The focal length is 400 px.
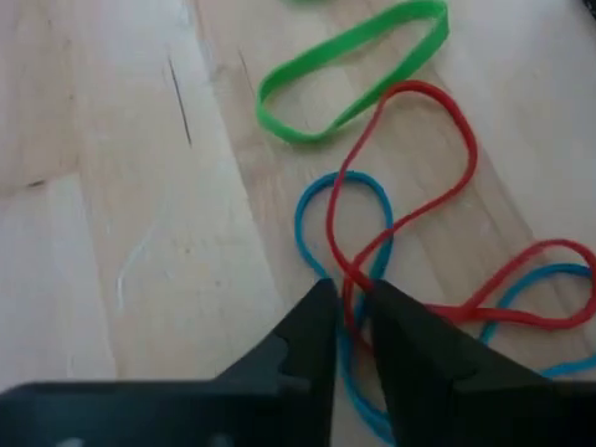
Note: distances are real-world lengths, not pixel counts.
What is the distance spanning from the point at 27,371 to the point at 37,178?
0.182ft

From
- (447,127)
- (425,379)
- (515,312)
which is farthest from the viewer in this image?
(447,127)

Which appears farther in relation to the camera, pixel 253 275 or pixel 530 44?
pixel 530 44

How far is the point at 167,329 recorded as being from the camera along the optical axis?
10.9cm

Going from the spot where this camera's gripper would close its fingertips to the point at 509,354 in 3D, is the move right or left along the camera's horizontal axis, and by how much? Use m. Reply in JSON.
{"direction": "right", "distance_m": 0.042}

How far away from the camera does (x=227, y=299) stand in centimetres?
11.2

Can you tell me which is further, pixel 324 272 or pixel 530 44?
pixel 530 44

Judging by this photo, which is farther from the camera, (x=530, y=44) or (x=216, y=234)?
(x=530, y=44)

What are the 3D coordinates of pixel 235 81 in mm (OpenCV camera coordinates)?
(-21, -47, 134)

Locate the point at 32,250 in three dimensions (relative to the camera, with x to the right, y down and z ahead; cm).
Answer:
(-7.5, 0.8, 11.7)

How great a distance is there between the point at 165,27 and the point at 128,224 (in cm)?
7.2

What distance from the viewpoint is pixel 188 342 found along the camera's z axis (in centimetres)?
10.8

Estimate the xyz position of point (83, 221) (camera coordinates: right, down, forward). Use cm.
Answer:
(-6.2, -0.1, 11.9)

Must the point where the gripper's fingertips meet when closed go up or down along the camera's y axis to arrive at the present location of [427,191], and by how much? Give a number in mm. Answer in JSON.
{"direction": "up", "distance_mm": 30}

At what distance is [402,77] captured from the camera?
133mm

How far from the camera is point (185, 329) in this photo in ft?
0.359

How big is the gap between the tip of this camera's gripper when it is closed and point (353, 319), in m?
0.006

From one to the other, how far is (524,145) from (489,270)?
4.4 centimetres

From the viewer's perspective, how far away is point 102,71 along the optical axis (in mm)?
136

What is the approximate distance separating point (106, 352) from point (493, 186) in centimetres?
12.1

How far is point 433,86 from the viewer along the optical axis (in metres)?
0.133

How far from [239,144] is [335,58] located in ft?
0.150

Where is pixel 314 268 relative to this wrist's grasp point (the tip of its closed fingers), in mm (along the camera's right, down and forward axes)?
(-11, -7, 5)

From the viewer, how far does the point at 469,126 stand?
0.128 meters

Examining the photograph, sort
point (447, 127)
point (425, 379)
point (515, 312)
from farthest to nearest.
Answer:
point (447, 127) → point (515, 312) → point (425, 379)

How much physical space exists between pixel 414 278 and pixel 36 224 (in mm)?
110

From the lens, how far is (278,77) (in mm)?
133
